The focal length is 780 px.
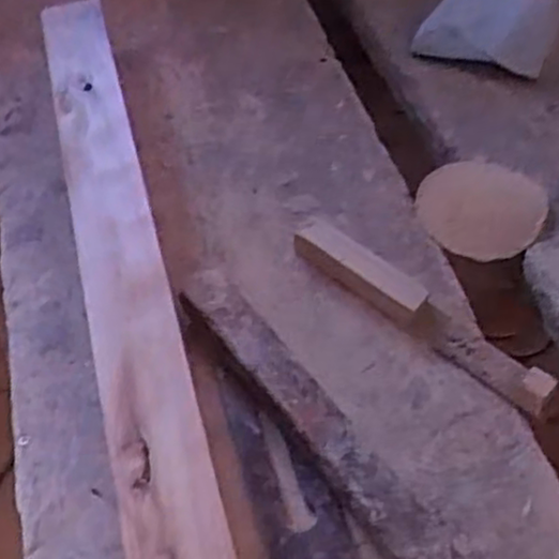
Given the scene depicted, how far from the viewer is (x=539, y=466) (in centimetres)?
45.5

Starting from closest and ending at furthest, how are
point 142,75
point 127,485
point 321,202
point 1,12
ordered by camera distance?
point 127,485, point 321,202, point 142,75, point 1,12

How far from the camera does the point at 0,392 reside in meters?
1.32

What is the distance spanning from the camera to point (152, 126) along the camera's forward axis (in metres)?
0.67

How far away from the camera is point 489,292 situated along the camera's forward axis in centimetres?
127.0

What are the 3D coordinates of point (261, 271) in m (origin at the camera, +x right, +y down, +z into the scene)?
(-0.012, -0.006, 0.555)

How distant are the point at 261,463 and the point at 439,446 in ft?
0.35

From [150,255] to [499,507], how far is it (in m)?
0.26

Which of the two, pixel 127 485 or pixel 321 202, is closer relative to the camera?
pixel 127 485

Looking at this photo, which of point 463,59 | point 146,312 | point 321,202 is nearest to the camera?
point 146,312

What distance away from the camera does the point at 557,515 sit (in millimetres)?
435

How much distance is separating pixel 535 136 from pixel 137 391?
0.38 meters

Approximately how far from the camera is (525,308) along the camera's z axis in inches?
49.43

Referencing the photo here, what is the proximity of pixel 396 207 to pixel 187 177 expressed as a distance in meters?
0.17

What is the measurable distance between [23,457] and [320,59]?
0.43 meters

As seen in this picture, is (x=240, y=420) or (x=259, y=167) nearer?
(x=240, y=420)

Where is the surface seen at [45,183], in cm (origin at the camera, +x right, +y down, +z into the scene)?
(-19.3, -7.9, 65.5)

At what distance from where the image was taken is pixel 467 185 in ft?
1.93

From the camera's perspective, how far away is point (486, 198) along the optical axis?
0.57 meters

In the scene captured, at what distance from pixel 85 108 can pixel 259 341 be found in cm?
24.4

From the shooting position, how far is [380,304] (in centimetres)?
52.7

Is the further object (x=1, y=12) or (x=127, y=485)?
(x=1, y=12)

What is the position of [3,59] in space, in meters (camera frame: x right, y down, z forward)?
(-0.281, -0.224, 0.809)
